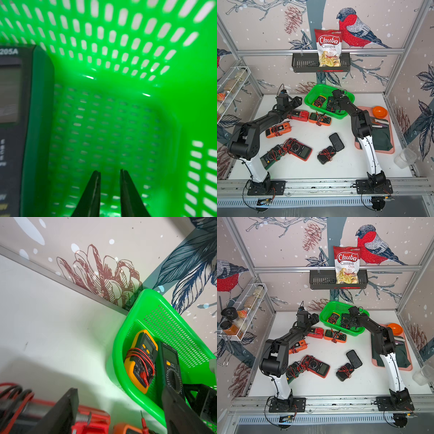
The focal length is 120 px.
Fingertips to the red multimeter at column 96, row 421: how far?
113 mm.

